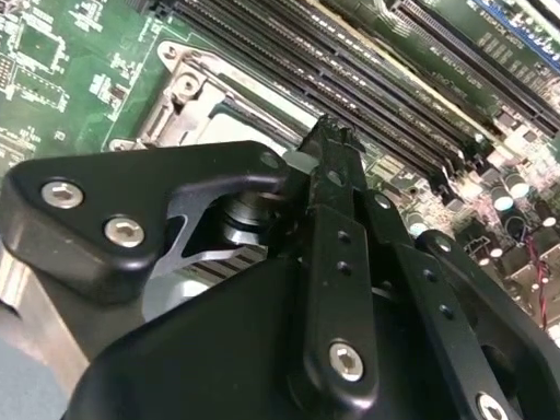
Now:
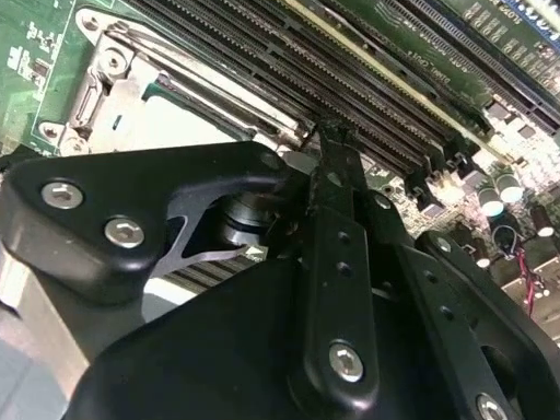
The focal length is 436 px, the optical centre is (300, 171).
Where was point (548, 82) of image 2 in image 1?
[546, 95]
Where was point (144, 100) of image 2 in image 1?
[210, 117]
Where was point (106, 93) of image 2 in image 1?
[177, 113]
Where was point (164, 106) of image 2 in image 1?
[227, 122]
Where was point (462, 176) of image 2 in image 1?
[480, 174]
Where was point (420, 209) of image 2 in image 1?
[445, 204]
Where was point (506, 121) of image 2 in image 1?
[513, 128]
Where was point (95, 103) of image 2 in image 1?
[166, 121]
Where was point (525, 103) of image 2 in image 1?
[529, 111]
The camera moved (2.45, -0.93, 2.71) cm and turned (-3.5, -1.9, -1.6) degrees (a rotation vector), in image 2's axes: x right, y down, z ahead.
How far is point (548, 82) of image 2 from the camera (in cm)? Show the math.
Same point in image 1: (546, 95)
Lens distortion: small
With the camera's turn undone = (546, 95) rotated by (3.5, 1.9, 1.6) degrees = (571, 73)
Disparity in x = 571 - 548 = 23 px
Pixels from centre = 571 - 300 = 271 px
Depth = (focal length * move right - pixels from centre * move ahead) / disparity = (436 * 2.45 - 271 * 2.71) / 23 = (1068.2 - 734.41) / 23 = 333.79 / 23 = 14.5 cm
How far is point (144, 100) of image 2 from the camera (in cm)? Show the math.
Same point in image 1: (210, 117)
Lens distortion: small
With the camera's turn undone = (210, 117) rotated by (3.5, 1.9, 1.6) degrees = (226, 88)
Disparity in x = 226 - 144 = 82 px
Pixels from centre = 226 - 300 = -74 px
Depth = (focal length * move right - pixels from centre * move ahead) / disparity = (436 * 2.45 - (-74) * 2.71) / 82 = (1068.2 - (-200.54)) / 82 = 1268.74 / 82 = 15.5 cm
